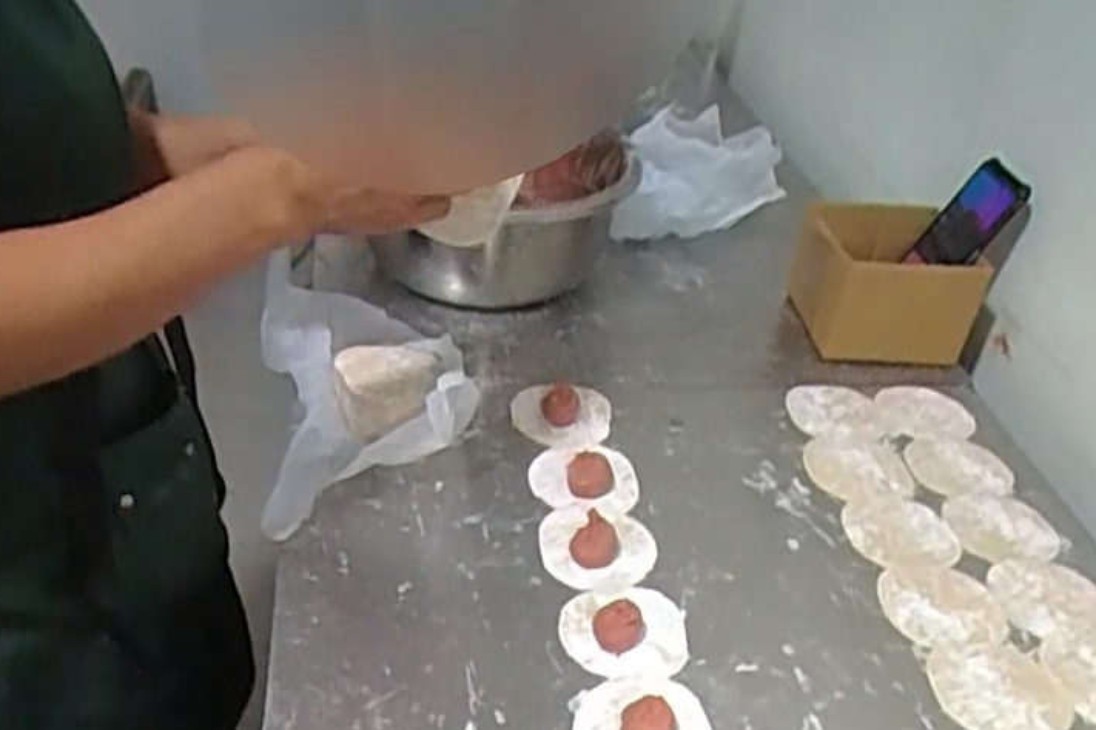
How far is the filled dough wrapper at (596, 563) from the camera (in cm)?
73.3
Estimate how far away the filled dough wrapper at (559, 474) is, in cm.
78.5
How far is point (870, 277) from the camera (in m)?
0.896
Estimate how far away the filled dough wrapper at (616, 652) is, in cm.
67.1
